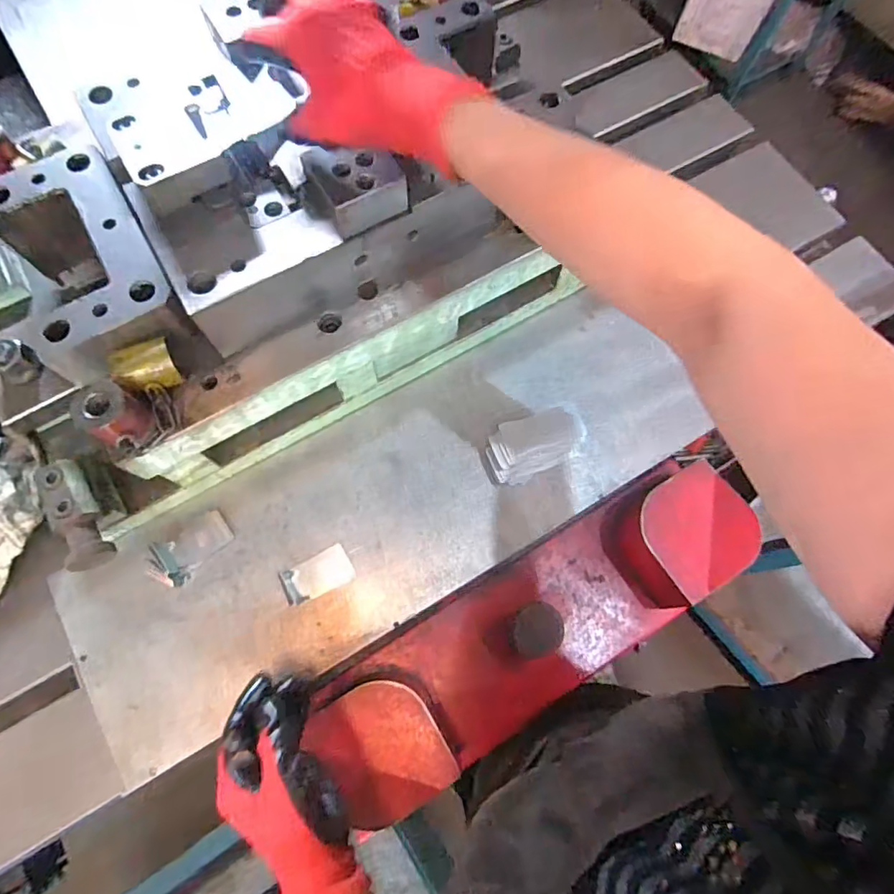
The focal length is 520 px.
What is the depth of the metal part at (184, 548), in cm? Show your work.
Edges: (149, 575), (229, 525)
Real size ~ 9.2 cm
Size in the image = sqrt((229 - 149)**2 + (575 - 525)**2) = 94 px
Depth = focal length * real size / size in the image = 520 * 9.2 / 94 = 50.9 cm
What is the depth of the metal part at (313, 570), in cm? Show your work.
Edges: (283, 592), (350, 559)
Real size ~ 7.3 cm
Size in the image = sqrt((350 - 283)**2 + (592 - 559)**2) = 75 px
Depth = focal length * real size / size in the image = 520 * 7.3 / 75 = 50.6 cm
